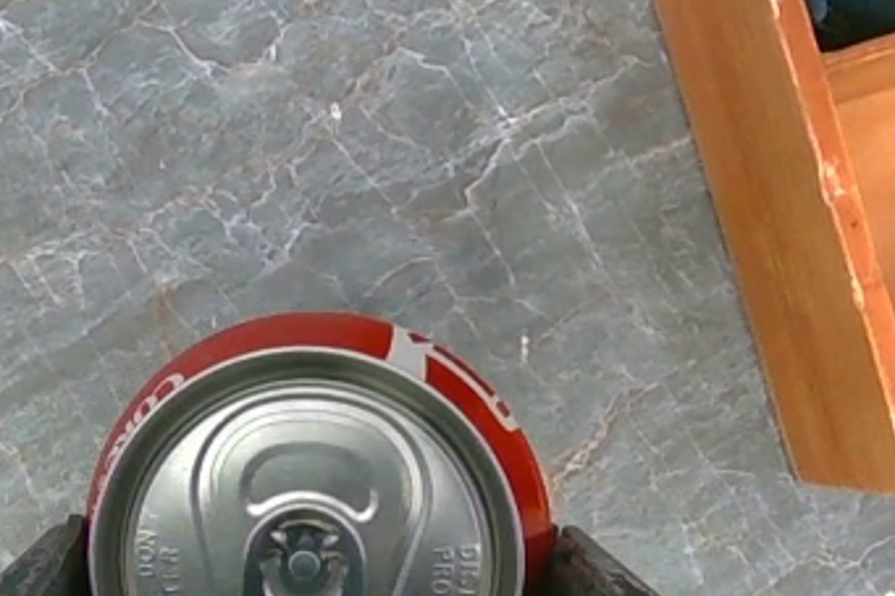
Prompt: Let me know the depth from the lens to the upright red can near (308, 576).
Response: ~0.133 meters

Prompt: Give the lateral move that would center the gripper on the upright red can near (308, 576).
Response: 0.002 meters to the left

